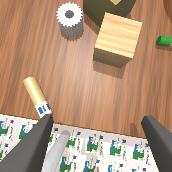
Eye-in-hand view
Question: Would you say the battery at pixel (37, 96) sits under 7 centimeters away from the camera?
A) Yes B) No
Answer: B

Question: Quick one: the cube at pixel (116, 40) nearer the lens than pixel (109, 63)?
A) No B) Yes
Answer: B

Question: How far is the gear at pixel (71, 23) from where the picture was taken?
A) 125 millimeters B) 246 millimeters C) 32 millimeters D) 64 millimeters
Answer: A

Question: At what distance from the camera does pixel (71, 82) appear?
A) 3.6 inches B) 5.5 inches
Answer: B

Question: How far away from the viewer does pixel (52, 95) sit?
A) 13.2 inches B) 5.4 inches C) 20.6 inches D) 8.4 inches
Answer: B

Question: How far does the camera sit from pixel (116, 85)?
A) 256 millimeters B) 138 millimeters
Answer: B

